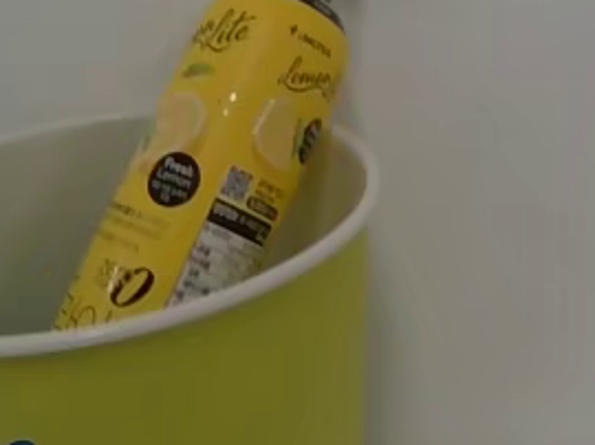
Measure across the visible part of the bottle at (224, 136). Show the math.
Real span: about 6.1 cm
Opposite edges: (157, 104), (300, 173)
Span in pixels = sqrt((300 - 157)^2 + (173 - 104)^2) = 159 px
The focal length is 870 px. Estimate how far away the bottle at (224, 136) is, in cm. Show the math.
Depth = focal length * real span / span in pixels = 870 * 6.1 / 159 = 33.4 cm
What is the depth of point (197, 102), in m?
0.32
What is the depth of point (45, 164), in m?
0.40
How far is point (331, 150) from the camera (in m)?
0.36
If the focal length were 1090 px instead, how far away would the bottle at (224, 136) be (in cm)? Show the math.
Depth = focal length * real span / span in pixels = 1090 * 6.1 / 159 = 41.8 cm
